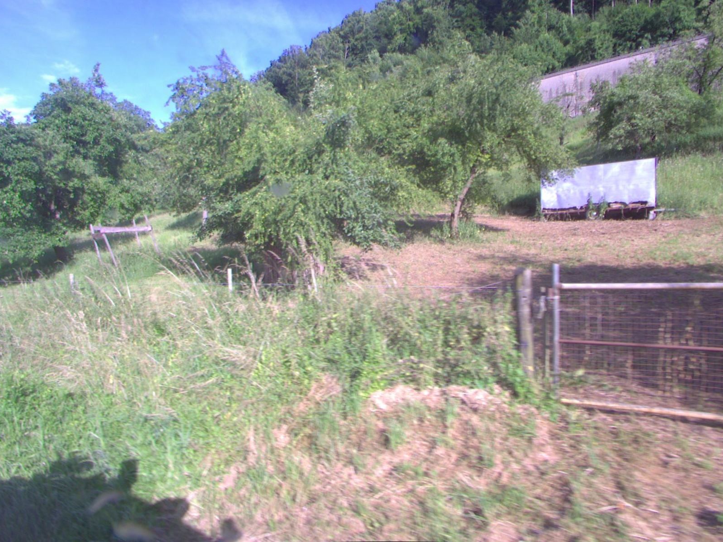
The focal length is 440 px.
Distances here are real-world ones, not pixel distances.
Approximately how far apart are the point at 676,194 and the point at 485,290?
16.2 meters

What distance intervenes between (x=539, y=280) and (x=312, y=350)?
7.68 m

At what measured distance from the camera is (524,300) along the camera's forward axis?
928 cm

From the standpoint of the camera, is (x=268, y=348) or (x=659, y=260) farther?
(x=659, y=260)

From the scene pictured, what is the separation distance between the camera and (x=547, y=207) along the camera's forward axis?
20852 millimetres

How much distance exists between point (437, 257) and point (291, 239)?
294 inches

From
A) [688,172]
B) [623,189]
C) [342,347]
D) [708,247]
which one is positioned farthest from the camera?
[688,172]

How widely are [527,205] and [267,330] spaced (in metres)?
20.6

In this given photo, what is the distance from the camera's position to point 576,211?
2021 cm

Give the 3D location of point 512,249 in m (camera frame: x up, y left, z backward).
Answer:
(0.70, -5.33, -15.34)

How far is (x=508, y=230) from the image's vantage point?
64.1 ft

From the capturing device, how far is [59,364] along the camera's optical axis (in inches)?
256

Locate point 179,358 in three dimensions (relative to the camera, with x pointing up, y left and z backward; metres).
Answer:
(-1.12, 2.39, -5.99)

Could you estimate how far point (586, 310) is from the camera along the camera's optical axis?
8.14 m

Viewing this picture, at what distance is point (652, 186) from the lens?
60.8ft

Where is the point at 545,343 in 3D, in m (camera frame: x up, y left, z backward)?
(-1.00, -2.64, -6.19)

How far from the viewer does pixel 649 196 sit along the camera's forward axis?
18582 mm

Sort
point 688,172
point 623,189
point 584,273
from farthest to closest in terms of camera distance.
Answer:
point 688,172 → point 623,189 → point 584,273

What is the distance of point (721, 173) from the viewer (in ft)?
69.6

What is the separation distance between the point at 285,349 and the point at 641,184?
63.8ft

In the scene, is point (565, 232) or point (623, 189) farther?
point (623, 189)

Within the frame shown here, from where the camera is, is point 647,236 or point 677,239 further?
point 647,236

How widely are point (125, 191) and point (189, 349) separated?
1960 centimetres
